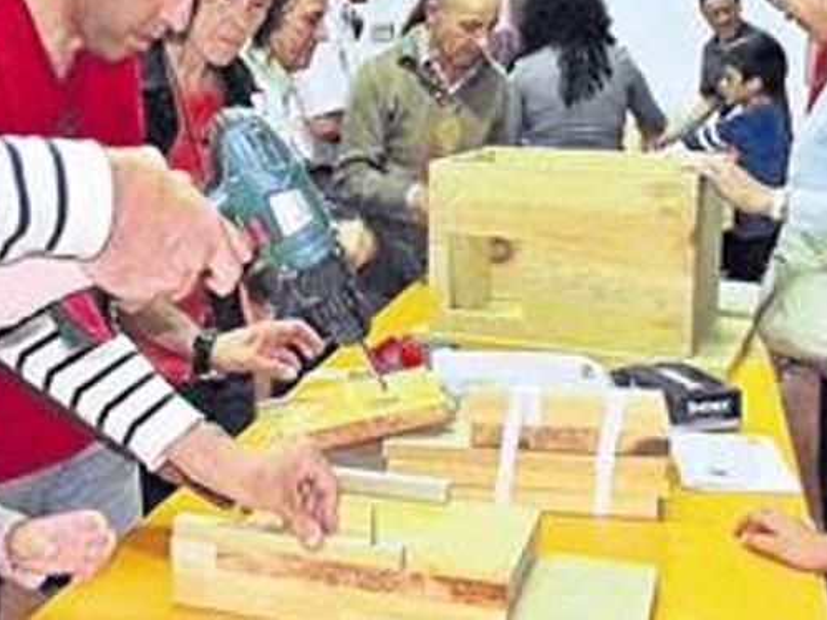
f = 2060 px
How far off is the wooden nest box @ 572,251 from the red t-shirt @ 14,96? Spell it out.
Seventy-eight centimetres
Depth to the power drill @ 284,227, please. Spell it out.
Two hundred thirty-four centimetres
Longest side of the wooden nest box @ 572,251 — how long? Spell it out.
Thirty-eight centimetres
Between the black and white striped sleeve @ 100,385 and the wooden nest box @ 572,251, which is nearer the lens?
The black and white striped sleeve
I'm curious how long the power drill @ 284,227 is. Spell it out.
Thirty-seven centimetres
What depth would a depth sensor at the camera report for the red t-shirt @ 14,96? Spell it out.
Two hundred thirty-six centimetres
